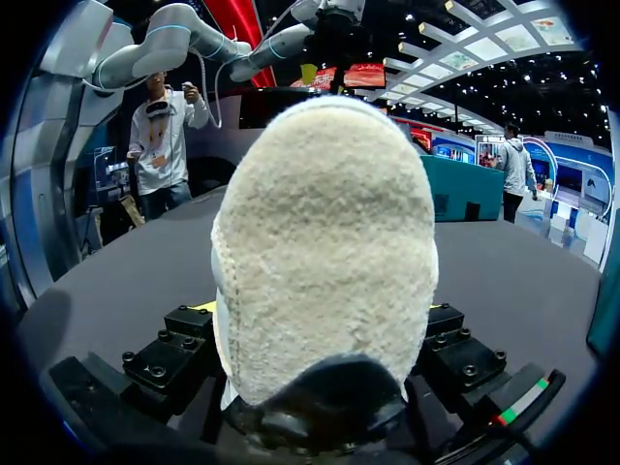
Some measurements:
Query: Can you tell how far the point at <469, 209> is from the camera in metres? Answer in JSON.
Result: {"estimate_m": 0.39}
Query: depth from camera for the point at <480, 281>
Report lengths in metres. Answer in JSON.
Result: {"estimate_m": 0.17}
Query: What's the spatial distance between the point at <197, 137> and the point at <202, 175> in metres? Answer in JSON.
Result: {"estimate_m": 0.56}
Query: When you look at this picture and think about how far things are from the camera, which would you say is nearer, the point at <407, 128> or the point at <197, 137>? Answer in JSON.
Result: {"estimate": "point at <407, 128>"}
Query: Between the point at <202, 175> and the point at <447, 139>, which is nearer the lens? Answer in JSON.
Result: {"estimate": "point at <202, 175>"}
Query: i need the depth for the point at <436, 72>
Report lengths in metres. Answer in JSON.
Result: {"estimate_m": 3.56}
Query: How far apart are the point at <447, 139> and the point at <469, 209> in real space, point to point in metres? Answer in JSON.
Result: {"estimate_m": 5.90}
